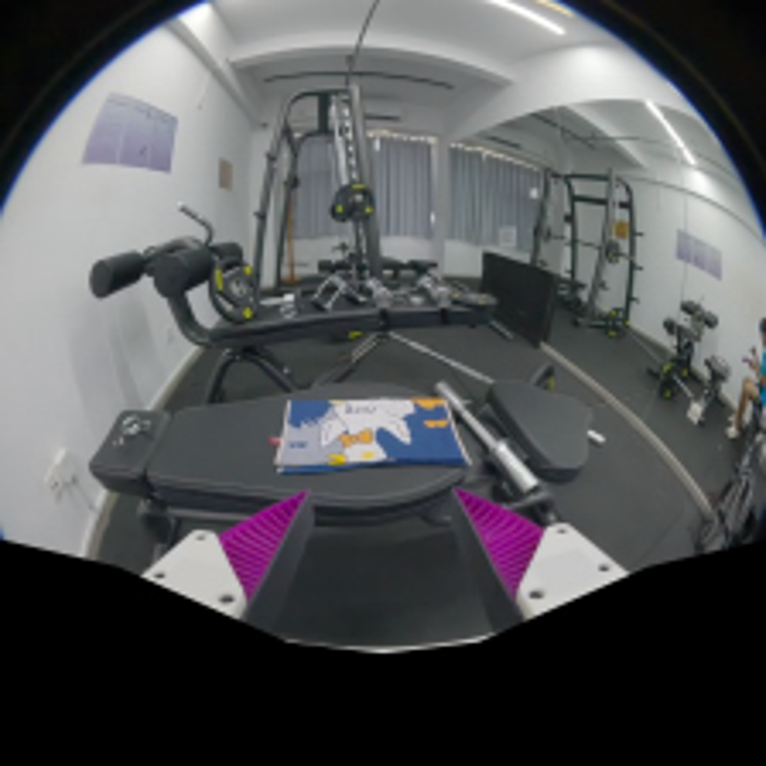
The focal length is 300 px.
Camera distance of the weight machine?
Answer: 199.5 centimetres
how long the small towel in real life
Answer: 35.7 centimetres
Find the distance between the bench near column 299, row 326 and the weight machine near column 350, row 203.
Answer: 152.0 centimetres
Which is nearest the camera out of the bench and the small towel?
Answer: the small towel
